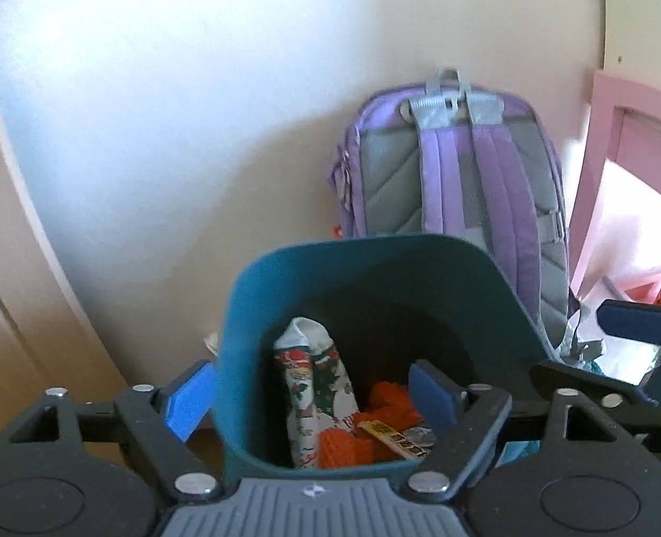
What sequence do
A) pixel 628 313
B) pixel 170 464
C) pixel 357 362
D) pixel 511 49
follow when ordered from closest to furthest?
pixel 170 464 → pixel 628 313 → pixel 357 362 → pixel 511 49

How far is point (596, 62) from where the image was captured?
0.522 metres

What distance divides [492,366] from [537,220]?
10.60 inches

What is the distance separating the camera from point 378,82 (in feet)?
1.733

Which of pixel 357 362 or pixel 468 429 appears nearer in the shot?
pixel 468 429

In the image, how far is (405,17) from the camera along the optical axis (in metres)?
0.475

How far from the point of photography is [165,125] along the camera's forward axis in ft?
1.694

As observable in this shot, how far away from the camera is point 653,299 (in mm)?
786

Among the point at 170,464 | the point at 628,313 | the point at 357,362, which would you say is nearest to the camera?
the point at 170,464

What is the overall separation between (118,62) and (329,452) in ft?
1.825

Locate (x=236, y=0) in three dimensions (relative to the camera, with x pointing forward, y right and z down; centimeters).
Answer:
(43.2, -12.0, -35.8)

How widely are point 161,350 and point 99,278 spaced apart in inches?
8.32

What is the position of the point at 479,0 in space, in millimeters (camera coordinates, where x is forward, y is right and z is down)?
(462, 225, -396)

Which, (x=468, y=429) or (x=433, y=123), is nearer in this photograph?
(x=468, y=429)

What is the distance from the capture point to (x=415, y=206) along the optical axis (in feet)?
1.655

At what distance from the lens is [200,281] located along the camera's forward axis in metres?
0.682

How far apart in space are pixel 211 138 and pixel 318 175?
170 millimetres

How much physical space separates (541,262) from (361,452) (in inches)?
14.05

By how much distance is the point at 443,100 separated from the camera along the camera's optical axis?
19.13 inches

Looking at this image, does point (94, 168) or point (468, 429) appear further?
point (94, 168)

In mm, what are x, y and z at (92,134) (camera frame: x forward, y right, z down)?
(497, -355, -203)

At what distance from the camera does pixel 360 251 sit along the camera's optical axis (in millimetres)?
374

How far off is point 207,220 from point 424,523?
0.617 meters
